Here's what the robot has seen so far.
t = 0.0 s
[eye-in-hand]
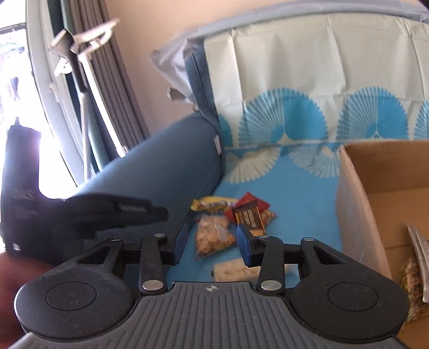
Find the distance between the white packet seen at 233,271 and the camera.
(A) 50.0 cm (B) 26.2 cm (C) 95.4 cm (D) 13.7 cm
B
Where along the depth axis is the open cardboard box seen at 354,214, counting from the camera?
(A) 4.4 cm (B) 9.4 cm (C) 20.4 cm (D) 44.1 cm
C
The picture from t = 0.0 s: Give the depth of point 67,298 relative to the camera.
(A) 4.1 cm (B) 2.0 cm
A
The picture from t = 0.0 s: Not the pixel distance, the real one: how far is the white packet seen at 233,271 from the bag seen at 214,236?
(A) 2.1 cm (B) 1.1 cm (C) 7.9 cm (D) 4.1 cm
C
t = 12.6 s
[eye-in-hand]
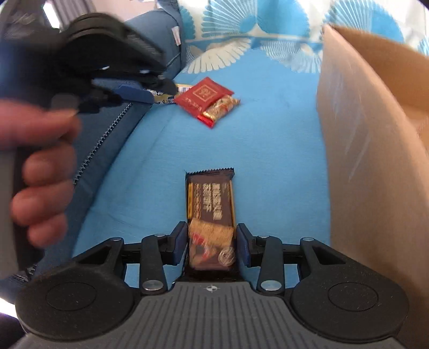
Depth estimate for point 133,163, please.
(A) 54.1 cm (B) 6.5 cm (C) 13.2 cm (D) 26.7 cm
D
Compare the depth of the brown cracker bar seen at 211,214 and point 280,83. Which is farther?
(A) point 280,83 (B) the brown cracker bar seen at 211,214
A
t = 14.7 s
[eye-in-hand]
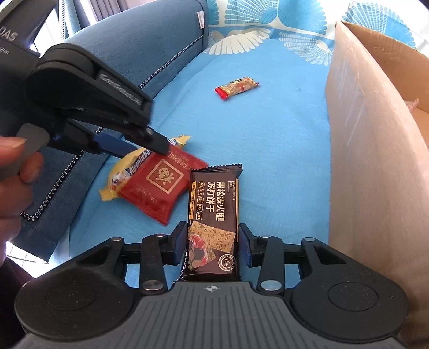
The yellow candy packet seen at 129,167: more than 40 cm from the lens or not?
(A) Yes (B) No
B
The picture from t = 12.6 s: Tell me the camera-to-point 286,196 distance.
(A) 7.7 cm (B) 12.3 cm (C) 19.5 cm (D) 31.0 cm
C
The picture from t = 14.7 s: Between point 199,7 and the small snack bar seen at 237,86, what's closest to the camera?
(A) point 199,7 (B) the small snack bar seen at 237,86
B
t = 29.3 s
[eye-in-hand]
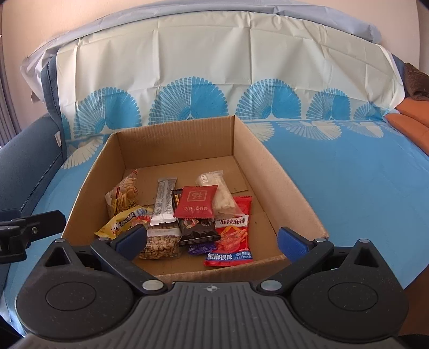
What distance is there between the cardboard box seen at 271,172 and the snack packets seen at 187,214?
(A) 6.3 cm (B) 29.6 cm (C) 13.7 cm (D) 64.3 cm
C
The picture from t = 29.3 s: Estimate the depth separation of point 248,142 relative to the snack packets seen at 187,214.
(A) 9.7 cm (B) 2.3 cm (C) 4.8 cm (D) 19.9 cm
A
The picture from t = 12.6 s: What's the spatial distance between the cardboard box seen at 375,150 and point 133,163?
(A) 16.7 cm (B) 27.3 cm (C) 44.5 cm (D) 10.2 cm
B
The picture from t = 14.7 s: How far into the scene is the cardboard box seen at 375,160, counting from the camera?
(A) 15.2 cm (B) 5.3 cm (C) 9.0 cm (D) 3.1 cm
C
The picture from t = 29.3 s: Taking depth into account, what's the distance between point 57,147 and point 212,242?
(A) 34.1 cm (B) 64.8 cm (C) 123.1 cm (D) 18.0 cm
B
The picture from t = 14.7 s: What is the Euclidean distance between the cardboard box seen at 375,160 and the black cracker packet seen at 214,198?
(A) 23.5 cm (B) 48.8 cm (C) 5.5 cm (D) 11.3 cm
D
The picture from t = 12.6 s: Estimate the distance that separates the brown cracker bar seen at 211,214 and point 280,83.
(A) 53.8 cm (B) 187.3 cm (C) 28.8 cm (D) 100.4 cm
C
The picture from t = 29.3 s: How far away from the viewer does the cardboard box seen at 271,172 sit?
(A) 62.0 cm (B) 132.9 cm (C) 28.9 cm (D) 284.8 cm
C
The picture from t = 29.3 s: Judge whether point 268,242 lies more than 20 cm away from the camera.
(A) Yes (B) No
A
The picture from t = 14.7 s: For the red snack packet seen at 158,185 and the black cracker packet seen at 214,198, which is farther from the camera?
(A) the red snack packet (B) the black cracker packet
A
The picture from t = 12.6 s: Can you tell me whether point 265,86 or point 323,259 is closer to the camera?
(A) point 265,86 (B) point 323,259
B
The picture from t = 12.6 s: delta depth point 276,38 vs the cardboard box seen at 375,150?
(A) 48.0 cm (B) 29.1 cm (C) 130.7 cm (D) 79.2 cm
B
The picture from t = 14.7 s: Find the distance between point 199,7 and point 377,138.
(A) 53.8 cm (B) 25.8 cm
A
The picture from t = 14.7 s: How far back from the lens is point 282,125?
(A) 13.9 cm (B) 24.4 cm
B
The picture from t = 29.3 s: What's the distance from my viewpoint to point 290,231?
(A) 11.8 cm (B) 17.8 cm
A
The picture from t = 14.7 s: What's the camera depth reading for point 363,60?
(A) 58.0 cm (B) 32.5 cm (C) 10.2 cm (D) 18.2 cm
C
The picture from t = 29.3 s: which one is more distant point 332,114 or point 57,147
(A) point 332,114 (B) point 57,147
A
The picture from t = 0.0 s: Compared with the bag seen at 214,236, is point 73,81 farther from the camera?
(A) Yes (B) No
A
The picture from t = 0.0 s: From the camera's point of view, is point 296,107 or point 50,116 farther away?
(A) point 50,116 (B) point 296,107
A
